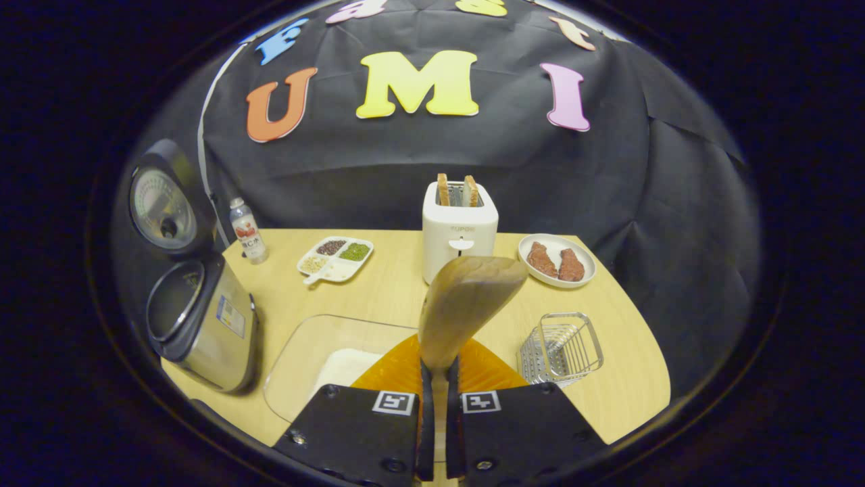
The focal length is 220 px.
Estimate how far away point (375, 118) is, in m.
0.512
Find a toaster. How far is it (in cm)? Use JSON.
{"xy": [461, 227], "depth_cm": 31.9}
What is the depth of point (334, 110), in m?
0.481
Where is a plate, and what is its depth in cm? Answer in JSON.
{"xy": [554, 242], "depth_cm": 51.2}
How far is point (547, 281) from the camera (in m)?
0.398
